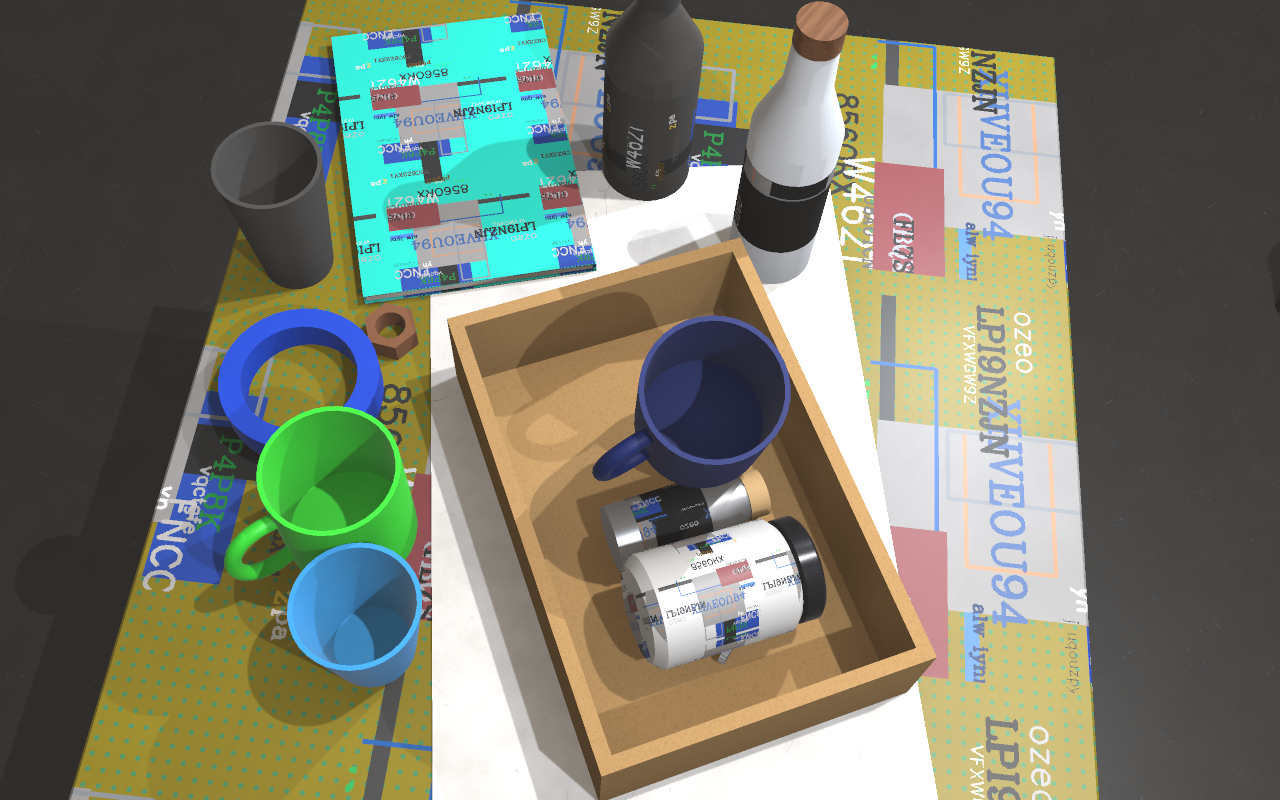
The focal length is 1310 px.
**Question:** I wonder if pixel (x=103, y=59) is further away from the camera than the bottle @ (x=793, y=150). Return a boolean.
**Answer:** True

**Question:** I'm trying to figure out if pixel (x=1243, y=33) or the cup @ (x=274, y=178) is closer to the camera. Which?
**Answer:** The cup @ (x=274, y=178)

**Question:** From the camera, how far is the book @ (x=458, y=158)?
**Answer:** About 96.4 cm

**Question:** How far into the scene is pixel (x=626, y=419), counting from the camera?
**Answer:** About 87.8 cm

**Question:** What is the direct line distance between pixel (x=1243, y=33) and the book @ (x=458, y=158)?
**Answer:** About 146.1 cm

